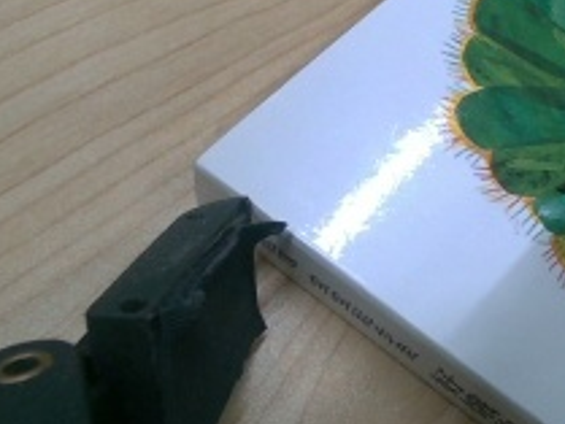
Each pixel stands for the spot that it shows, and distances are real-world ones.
The distance of pixel (379, 176) from pixel (471, 276) is about 0.9 in.
The distance from the camera to pixel (379, 176) is 3.7 in.
From the viewpoint of this photo, pixel (471, 276) is 3.4 in away.
Pixel (441, 365) and pixel (198, 106) differ in depth, and the closer of them is pixel (441, 365).
